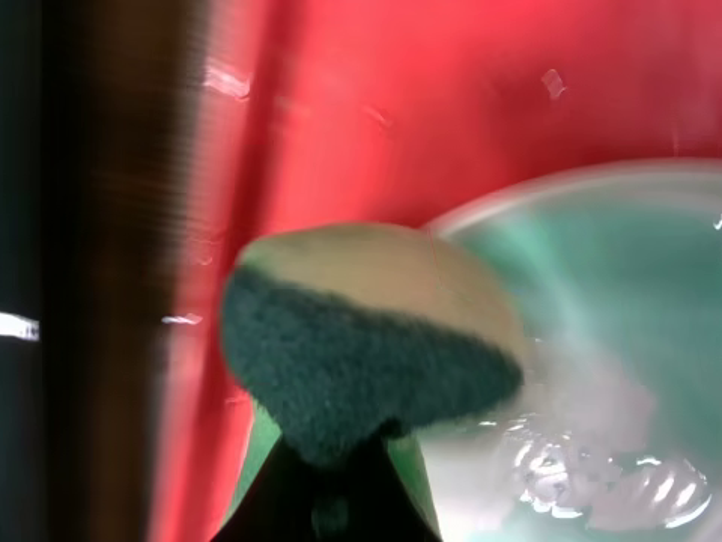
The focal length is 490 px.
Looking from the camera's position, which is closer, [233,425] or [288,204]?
[288,204]

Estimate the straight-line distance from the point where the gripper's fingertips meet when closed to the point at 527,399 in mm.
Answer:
66

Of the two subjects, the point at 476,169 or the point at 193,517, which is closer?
the point at 476,169

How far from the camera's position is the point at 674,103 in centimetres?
11.6

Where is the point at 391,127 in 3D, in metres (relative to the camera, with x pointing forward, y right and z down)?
(0.118, 0.007, -0.034)

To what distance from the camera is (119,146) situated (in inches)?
4.67

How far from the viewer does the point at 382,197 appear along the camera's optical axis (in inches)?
4.86

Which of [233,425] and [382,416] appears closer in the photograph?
[382,416]

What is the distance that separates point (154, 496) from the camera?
15.4cm

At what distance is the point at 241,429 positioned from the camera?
0.478 feet

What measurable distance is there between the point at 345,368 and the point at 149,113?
0.082 metres

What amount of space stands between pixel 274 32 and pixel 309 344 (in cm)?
7.3

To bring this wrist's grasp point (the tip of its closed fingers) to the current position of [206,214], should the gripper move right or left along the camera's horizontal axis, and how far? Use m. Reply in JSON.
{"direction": "left", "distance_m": 0.033}

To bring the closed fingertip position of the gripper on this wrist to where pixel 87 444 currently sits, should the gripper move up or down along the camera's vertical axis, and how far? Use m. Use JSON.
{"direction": "down", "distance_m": 0.021}

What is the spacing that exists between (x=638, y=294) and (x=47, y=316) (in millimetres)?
159

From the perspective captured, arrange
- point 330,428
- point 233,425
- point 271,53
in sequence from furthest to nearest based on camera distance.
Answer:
point 233,425
point 271,53
point 330,428

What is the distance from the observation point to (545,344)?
0.130 metres

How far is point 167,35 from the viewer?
11.1 centimetres

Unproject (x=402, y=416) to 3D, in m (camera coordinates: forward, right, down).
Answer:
(0.084, 0.007, 0.025)

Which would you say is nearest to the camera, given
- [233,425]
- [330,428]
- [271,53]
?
[330,428]

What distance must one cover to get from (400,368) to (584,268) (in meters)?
0.065

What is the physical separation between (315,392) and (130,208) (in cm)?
7.8

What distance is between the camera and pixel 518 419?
13.8cm

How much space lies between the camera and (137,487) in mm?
153

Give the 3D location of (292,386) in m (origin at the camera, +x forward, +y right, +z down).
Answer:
(0.080, -0.011, 0.019)

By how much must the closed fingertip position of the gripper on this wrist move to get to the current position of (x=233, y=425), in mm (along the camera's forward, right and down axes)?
(50, -32, 13)

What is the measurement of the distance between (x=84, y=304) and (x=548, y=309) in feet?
0.411
